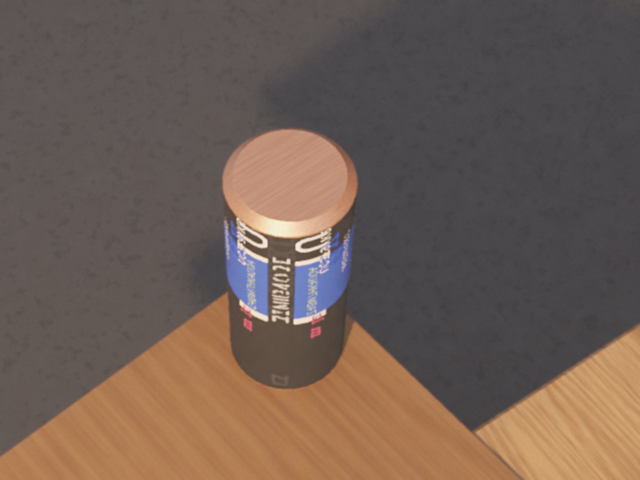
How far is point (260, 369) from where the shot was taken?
2.068ft

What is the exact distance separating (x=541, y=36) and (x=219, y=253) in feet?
1.672

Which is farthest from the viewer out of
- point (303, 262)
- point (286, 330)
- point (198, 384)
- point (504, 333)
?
point (504, 333)

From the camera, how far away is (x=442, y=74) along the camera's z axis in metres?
1.706

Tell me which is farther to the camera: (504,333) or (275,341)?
(504,333)

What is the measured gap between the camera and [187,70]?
5.571 ft

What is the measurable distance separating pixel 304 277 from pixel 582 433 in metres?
0.165

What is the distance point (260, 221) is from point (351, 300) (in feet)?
3.247

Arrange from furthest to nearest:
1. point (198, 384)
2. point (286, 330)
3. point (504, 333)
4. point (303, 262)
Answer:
point (504, 333)
point (198, 384)
point (286, 330)
point (303, 262)

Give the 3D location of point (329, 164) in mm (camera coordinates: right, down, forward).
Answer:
(4, -30, 552)

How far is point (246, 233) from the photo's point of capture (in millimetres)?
545

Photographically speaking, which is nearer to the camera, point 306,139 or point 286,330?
point 306,139

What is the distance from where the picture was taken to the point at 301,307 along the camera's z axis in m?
0.581

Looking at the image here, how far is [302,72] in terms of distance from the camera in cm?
170.1

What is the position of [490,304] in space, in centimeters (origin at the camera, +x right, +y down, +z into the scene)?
(18.6, 7.0, 152.5)

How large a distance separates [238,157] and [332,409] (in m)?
0.147

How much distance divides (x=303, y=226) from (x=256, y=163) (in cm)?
3.4

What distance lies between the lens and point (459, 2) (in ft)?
5.819

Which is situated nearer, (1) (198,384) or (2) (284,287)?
(2) (284,287)

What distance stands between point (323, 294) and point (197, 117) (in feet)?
3.610

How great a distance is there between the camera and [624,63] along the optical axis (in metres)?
1.725

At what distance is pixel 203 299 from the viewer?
151.8 cm

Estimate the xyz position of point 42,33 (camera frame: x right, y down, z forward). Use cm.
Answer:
(-34.2, -25.4, 172.4)
